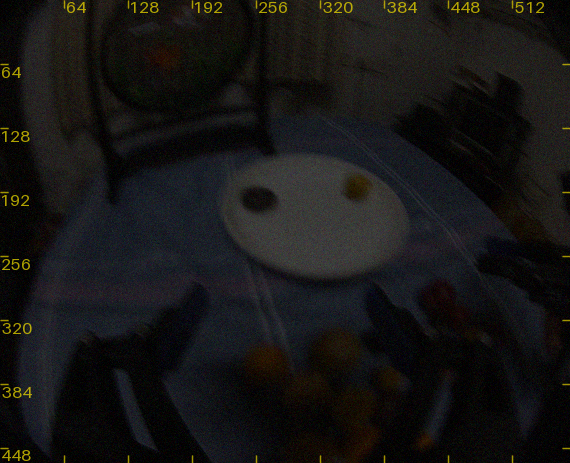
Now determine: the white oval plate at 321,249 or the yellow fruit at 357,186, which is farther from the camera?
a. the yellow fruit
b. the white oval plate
a
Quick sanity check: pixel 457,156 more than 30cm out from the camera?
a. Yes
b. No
a
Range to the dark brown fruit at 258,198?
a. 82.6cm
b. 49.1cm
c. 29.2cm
c
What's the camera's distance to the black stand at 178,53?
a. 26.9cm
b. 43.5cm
a
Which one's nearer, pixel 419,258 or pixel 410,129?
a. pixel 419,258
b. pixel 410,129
a
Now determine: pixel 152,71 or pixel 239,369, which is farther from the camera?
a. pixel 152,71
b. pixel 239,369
a
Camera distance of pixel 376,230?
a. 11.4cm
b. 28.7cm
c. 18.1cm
b
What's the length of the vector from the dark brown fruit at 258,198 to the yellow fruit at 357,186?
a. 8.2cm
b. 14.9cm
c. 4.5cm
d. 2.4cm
b
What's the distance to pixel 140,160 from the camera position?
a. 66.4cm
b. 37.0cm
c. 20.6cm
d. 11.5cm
b
